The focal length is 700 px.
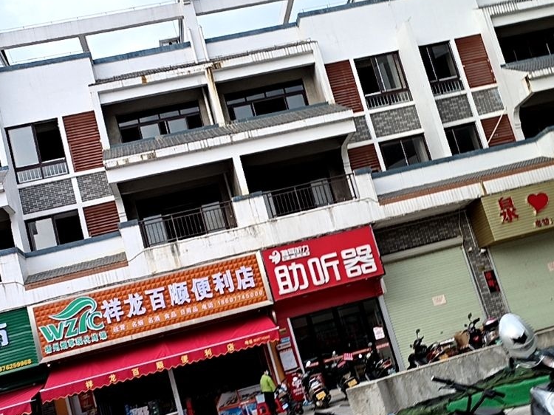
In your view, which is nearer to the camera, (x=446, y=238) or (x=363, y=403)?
(x=363, y=403)

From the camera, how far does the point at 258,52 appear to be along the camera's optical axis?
22.0 m

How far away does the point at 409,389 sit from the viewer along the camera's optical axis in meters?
12.1

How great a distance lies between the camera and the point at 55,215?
68.6 ft

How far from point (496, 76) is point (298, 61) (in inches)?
263

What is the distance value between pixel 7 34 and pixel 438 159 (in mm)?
14152

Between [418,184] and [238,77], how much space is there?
657cm

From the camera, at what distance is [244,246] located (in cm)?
1933

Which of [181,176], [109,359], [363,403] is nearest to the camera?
[363,403]

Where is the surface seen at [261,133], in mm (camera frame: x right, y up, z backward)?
(-460, 2165, -20514)

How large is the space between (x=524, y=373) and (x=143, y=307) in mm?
11068

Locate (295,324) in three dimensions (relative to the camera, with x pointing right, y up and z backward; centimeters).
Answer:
(54, -336, -1993)

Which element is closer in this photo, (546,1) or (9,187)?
(9,187)

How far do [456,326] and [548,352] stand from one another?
16207mm

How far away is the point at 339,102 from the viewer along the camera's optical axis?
22597 mm

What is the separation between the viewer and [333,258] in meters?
19.5

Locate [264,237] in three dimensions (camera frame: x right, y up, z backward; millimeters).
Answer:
(-356, -838, -19447)

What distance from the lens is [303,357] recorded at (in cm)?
1987

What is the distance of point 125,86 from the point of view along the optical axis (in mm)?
21474

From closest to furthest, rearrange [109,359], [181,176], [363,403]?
1. [363,403]
2. [109,359]
3. [181,176]

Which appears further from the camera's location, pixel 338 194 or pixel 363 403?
pixel 338 194

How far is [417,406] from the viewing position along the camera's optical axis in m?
11.1

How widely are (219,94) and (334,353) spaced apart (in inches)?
353
